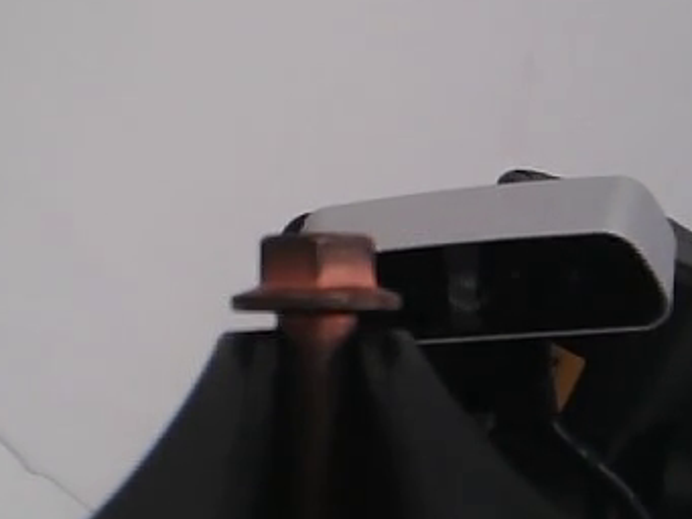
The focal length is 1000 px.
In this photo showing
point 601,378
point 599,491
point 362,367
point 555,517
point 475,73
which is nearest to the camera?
point 555,517

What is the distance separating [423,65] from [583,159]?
13.2cm

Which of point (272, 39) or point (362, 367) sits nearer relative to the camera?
point (362, 367)

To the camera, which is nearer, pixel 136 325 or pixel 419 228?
pixel 419 228

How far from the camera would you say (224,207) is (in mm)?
744

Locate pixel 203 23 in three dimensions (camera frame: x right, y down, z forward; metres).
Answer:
(-0.104, -0.172, 0.714)

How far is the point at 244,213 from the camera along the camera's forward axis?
0.745 meters

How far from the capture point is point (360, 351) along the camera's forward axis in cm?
11.0

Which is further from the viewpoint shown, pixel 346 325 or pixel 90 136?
pixel 90 136

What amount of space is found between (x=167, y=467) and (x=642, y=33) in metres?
0.676

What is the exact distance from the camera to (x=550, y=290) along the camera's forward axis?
18.1cm

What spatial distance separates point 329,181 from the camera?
73.6cm

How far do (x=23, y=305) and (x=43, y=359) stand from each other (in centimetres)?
4.5

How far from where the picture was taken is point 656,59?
2.310 feet

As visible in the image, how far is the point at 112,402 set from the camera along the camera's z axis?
0.786 meters

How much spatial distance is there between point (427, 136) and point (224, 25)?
0.555ft

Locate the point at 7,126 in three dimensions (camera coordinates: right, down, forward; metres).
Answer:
(-0.255, -0.099, 0.739)

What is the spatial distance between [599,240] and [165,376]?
2.102 feet

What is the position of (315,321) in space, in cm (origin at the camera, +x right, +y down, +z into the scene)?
(-0.3, 0.7, 11.1)

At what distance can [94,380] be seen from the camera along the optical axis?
782 millimetres

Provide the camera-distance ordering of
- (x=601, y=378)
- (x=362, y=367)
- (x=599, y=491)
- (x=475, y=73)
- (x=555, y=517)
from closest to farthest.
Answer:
(x=555, y=517) → (x=362, y=367) → (x=599, y=491) → (x=601, y=378) → (x=475, y=73)

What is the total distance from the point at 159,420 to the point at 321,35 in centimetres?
32.1

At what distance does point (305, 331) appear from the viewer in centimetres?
11.1
